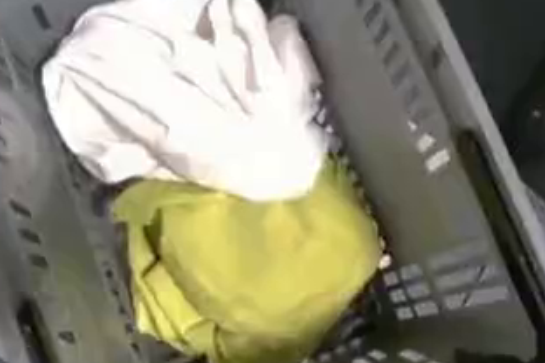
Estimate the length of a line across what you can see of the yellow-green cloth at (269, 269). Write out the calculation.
Physical size ≈ 20.0 cm
Edge pixels: (132, 286), (379, 256)
Apparent size = √((379 - 132)² + (286 - 256)²) = 249 px
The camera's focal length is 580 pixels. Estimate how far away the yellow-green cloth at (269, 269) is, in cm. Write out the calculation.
Distance from the camera = focal length × physical size / apparent size = 580 × 20.0 / 249 = 46.6 cm
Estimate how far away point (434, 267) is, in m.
0.43
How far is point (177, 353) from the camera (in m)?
0.49
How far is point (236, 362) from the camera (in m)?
0.47
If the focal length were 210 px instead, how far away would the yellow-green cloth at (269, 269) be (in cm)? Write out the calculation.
Distance from the camera = focal length × physical size / apparent size = 210 × 20.0 / 249 = 16.9 cm
